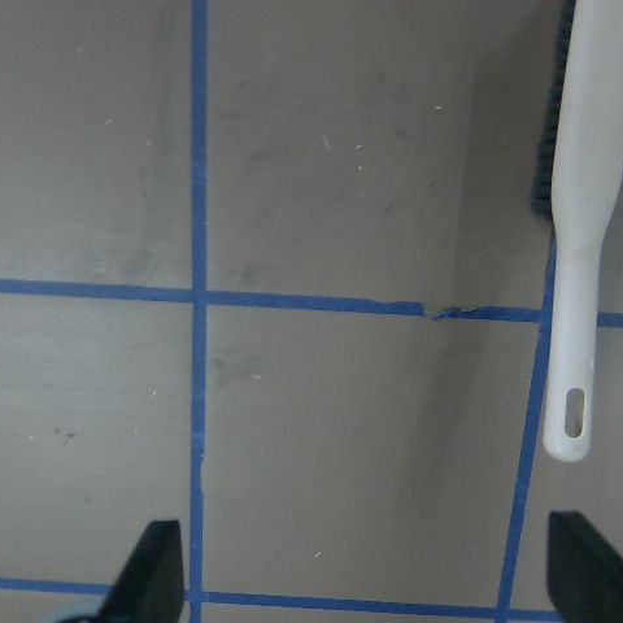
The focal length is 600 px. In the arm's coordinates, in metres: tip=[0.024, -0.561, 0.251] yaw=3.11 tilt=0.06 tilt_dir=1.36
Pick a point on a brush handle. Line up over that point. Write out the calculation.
Brush handle: pixel (567, 425)
Where the gripper would land: (339, 335)
Error right in the image ≈ 0.125 m
Error up in the image ≈ -0.037 m
Image right, in the arm's axes = (cos(yaw), sin(yaw)) = (cos(3.11), sin(3.11)) = (-1.000, 0.032)
Image up, in the arm's axes = (-sin(yaw), cos(yaw)) = (-0.032, -1.000)
Move = error right × image right + error up × image up = 0.125 × (-1.000, 0.032) + (-0.037) × (-0.032, -1.000) = (-0.124, 0.041) m
Target = tip + move = (0.024, -0.561) + (-0.124, 0.041) = (-0.100, -0.520) m
Length of the move = √((-0.124)² + 0.041²) = 0.131 m
Lined up before moving (within 0.02 m)? 0.131 ≥ 0.02, so no
